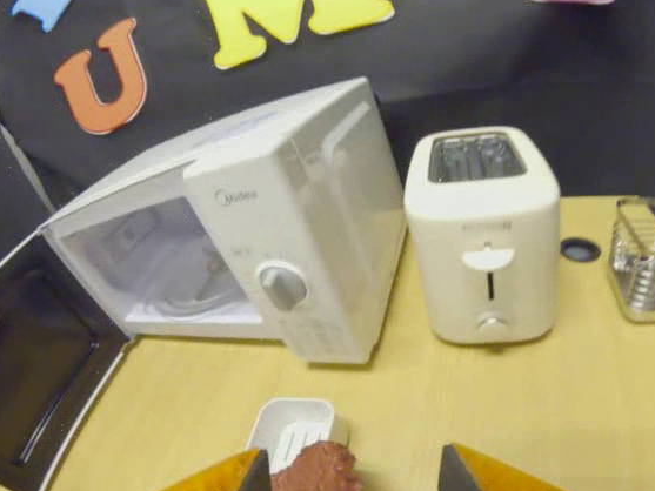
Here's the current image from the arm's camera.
which of point <175, 38> and the white microwave at <275, 216> does the camera see from farther away I think point <175, 38>.
Distance of point <94, 231> from the lens? The depth is 502 millimetres.
Distance of point <94, 231> relative to the white toaster at <482, 228>? ~527 millimetres
